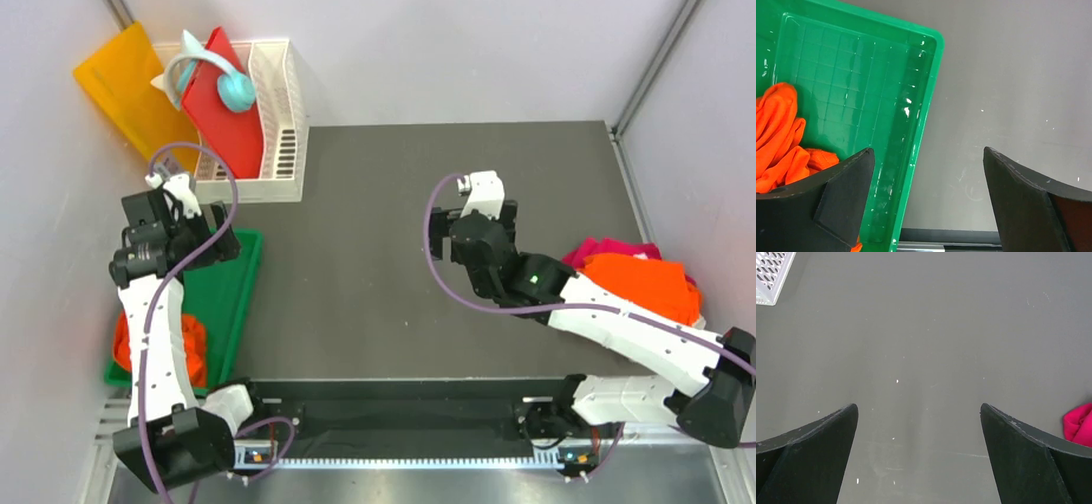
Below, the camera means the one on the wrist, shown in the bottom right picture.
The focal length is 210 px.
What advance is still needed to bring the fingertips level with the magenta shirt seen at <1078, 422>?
9.2cm

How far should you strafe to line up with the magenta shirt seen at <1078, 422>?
right by 27.9cm

